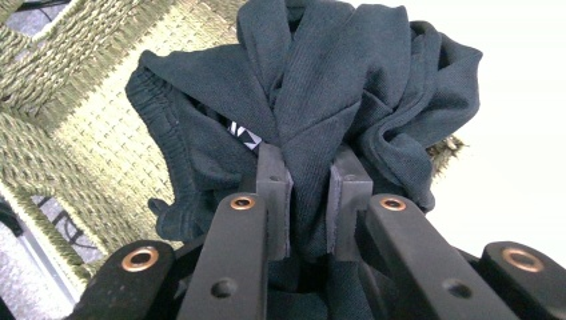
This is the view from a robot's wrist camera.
Depth to the spot at (x=260, y=115), please.
a) 10cm b) 14cm c) 21cm
Answer: a
How far from the camera would you say the dark cloth at (x=321, y=100) is?
a) 5cm b) 9cm c) 2cm
Answer: b
Say the depth of the spot at (x=51, y=194).
a) 17cm b) 26cm
Answer: b
Determine whether the spot at (x=478, y=144) or the spot at (x=47, y=194) is closer to the camera.
a) the spot at (x=478, y=144) b) the spot at (x=47, y=194)
Answer: b
What's the depth to the spot at (x=417, y=244)?
a) 6cm b) 3cm
Answer: a
Along the viewing direction, how far away is the spot at (x=75, y=31)?
a) 32cm b) 66cm c) 295cm d) 140cm
Answer: a
Let me know whether the spot at (x=223, y=106) is farther from the camera than 20cm.
a) No b) Yes
Answer: a
What is the true 3D distance from the dark cloth at (x=321, y=100) to the spot at (x=51, y=194)?
a) 10cm b) 28cm c) 17cm d) 48cm
Answer: b
